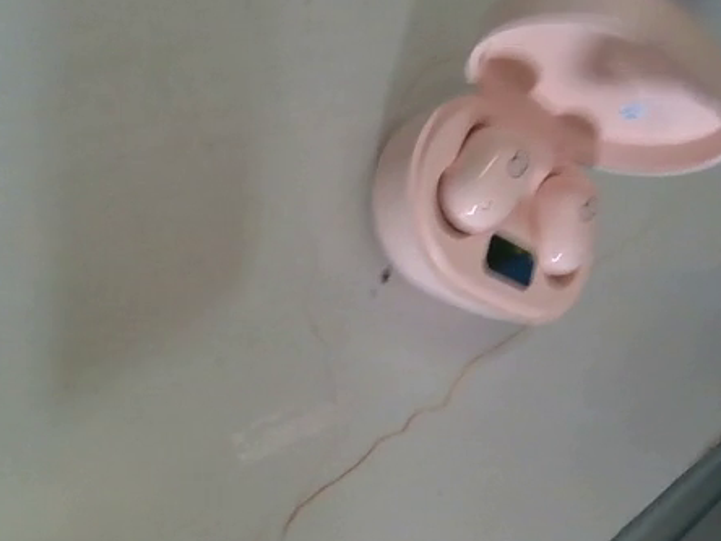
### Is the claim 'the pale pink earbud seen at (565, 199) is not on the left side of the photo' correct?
yes

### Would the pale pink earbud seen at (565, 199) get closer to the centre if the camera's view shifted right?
yes

